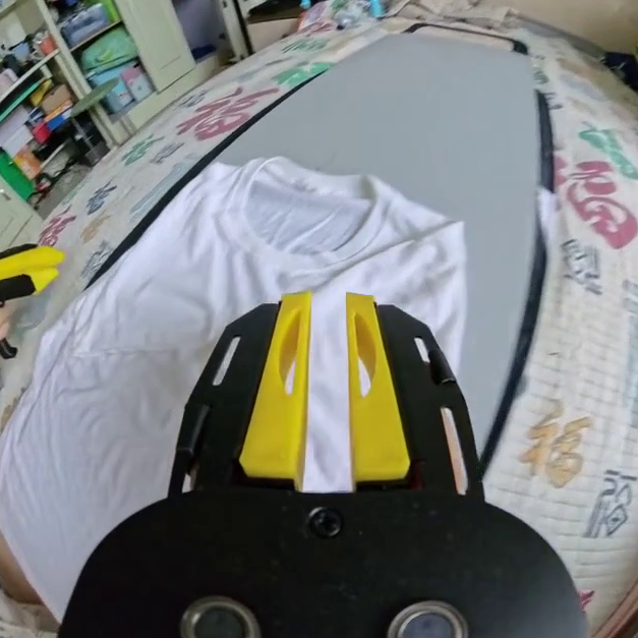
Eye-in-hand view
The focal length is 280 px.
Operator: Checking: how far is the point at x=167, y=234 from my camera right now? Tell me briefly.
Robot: I'd estimate 382 millimeters.
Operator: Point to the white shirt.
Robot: x=177, y=315
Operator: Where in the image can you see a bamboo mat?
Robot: I can't see the bamboo mat here.
